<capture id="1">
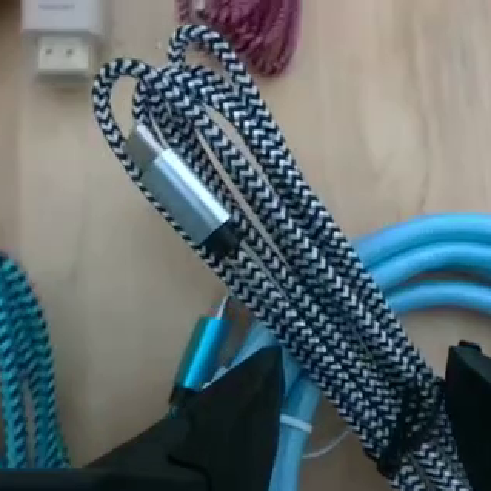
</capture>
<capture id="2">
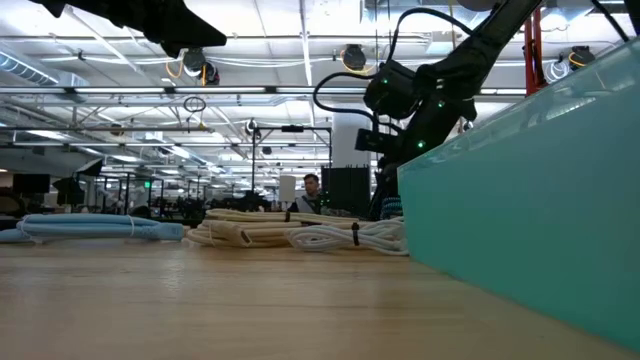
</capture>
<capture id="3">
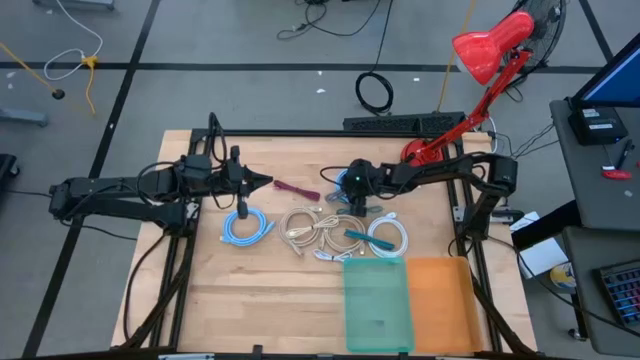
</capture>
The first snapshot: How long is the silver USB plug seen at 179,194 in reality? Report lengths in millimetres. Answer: 26 mm
